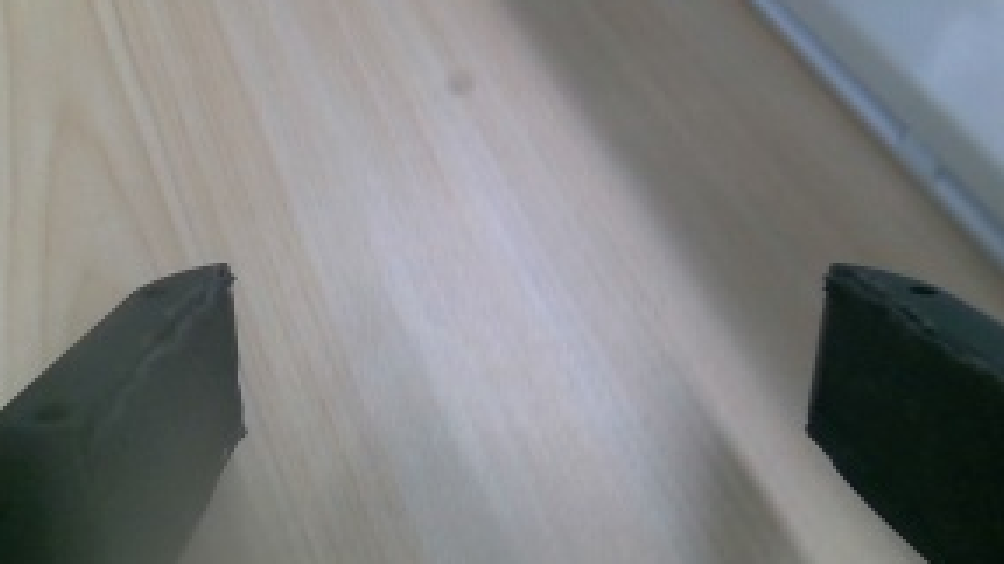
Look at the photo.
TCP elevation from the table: 2cm
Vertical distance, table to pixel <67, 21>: 0cm
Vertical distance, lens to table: 12cm
